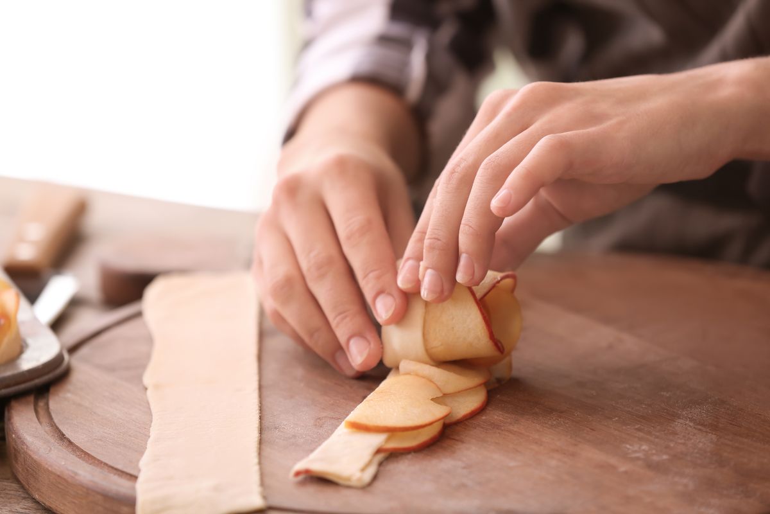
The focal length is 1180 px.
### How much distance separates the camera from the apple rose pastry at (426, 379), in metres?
0.540

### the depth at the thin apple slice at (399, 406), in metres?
0.510

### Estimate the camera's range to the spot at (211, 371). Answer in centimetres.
58.5

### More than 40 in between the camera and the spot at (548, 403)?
no

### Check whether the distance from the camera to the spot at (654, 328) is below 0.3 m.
no

